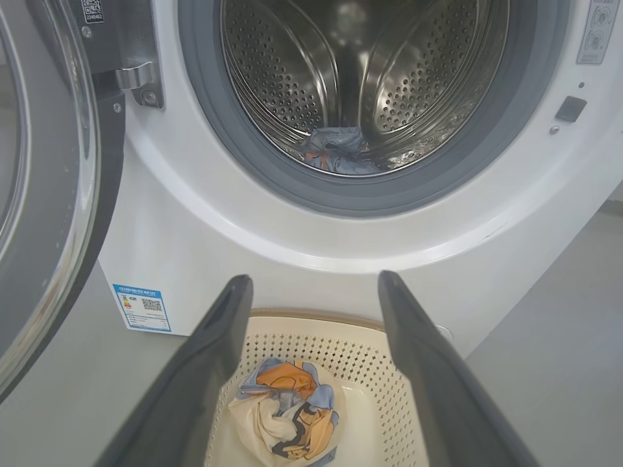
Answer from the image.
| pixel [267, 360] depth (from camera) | 480mm |
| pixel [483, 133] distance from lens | 313mm |
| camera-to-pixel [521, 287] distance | 418mm |
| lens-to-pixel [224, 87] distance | 297mm |
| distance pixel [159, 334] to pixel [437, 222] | 470mm |
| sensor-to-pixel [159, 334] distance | 539mm |
